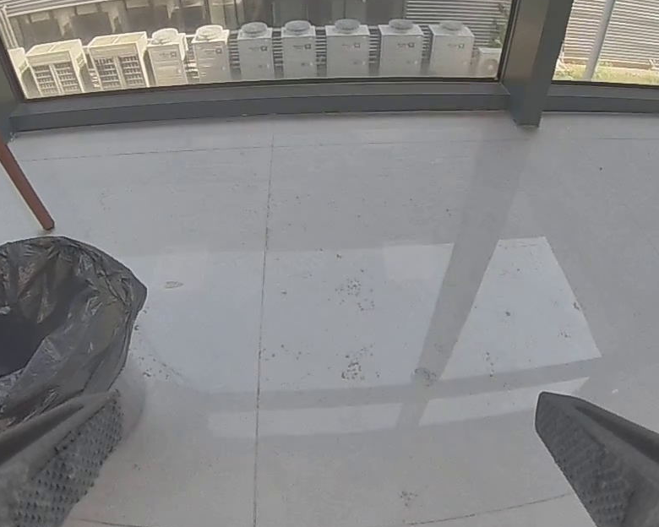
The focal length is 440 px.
> Out of point <38, 247> and point <367, 446>, which is closer in?
(a) point <367, 446>
(b) point <38, 247>
b
> distance from camera to point <449, 504>?
(a) 51.7 cm
(b) 24.8 cm
(c) 11.9 cm
a
> Would you say point <634, 344> or point <60, 199> is farther from the camera?
(a) point <634, 344>
(b) point <60, 199>
b
